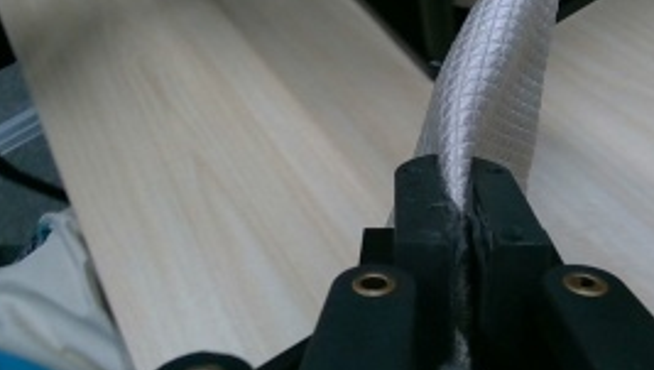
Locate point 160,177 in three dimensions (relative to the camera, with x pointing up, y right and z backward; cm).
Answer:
(0.4, -8.8, -30.0)

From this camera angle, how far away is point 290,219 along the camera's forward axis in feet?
0.864

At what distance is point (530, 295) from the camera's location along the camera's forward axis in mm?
73

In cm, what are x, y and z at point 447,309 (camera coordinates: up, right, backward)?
(-1.9, 1.9, -8.1)

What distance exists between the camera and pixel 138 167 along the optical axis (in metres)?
0.309

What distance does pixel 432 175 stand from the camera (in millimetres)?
102

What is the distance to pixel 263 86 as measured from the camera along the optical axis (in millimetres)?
317

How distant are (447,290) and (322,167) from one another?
19.8 cm

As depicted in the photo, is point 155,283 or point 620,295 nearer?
point 620,295

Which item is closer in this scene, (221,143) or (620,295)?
(620,295)

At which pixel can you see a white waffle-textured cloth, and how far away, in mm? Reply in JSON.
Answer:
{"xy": [500, 47], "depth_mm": 116}

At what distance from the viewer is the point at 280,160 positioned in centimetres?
28.5

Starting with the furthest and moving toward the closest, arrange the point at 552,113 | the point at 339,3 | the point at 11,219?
the point at 11,219
the point at 339,3
the point at 552,113

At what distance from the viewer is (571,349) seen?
5.8 cm

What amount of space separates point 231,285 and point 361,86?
0.126 metres

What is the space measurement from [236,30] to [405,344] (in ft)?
1.055

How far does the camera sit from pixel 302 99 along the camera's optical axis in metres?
0.304

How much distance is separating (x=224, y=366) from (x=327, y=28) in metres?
0.293
